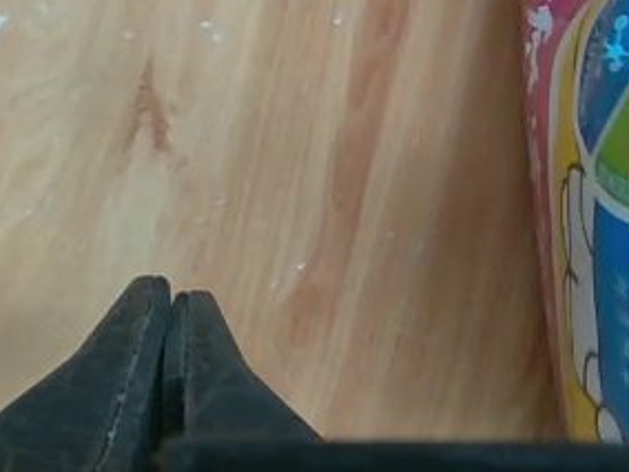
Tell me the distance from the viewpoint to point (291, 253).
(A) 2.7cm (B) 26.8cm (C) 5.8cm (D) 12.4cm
(B) 26.8cm
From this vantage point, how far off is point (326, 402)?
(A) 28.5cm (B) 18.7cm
(A) 28.5cm
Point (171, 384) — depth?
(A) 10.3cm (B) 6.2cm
(A) 10.3cm
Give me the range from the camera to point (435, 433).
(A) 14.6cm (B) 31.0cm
(B) 31.0cm
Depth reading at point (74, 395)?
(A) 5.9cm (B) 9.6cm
(B) 9.6cm
